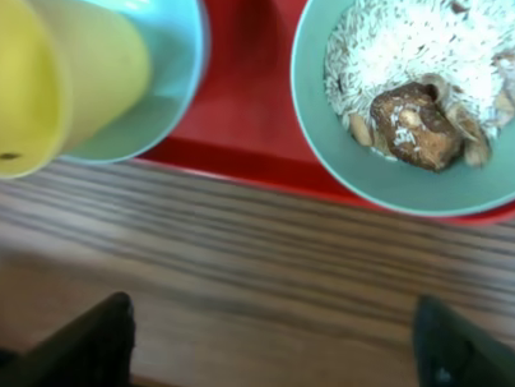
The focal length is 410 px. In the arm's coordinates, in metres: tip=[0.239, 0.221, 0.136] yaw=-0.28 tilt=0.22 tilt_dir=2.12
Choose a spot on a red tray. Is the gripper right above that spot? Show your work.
Red tray: at (235, 142)
Spot straight below the gripper: (315, 154)
Gap right in the picture: about -0.046 m
Gap up in the picture: about 0.004 m
Picture right, in the arm's axes = (cos(yaw), sin(yaw)) = (cos(-0.28), sin(-0.28)) = (0.961, -0.276)
Picture up, in the arm's axes = (-sin(yaw), cos(yaw)) = (0.276, 0.961)
Move = gap right * picture right + gap up * picture up = -0.046 * (0.961, -0.276) + 0.004 * (0.276, 0.961) = (-0.043, 0.017) m
New position = tip + move = (0.239, 0.221) + (-0.043, 0.017) = (0.196, 0.238) m
Length of the move = sqrt((-0.043)^2 + 0.017^2) = 0.046 m
Lined up (within 0.02 m)? 0.046 >= 0.02, so no
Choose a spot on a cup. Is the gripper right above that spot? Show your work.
Cup: at (19, 65)
Spot straight below the gripper: (315, 154)
Gap right in the picture: about -0.120 m
Gap up in the picture: about 0.050 m
Picture right, in the arm's axes = (cos(yaw), sin(yaw)) = (cos(-0.28), sin(-0.28)) = (0.961, -0.276)
Picture up, in the arm's axes = (-sin(yaw), cos(yaw)) = (0.276, 0.961)
Move = gap right * picture right + gap up * picture up = -0.120 * (0.961, -0.276) + 0.050 * (0.276, 0.961) = (-0.102, 0.081) m
New position = tip + move = (0.239, 0.221) + (-0.102, 0.081) = (0.137, 0.302) m
Length of the move = sqrt((-0.102)^2 + 0.081^2) = 0.130 m
Lined up (within 0.02 m)? 0.130 >= 0.02, so no
